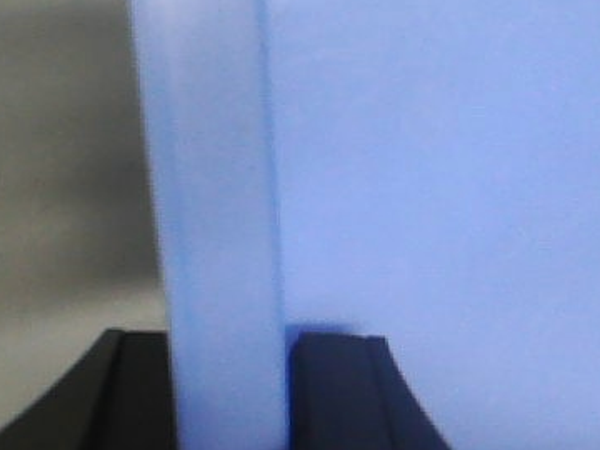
Input: Give the 3D distance separating the point at (244, 232) and the point at (562, 175). Report lengths in cm.
Output: ~7.1 cm
Input: What's the distance from my viewpoint to the point at (385, 380)? Report lengths in cm.
Output: ~10.4 cm
Input: Say the depth of the point at (559, 59). Report lengths in cm.
Output: ~12.8 cm
Input: Distance of the point at (359, 319) from the lens? Report lengths in cm.
Output: ~13.2 cm
Input: Roughly how far is the point at (557, 237) from the point at (385, 380) in the actual scene? Report lengths in cm.
Output: ~5.0 cm
Input: Compute the depth of the point at (562, 175) in camera coordinates. Report lengths in cm.
Output: ~13.6 cm
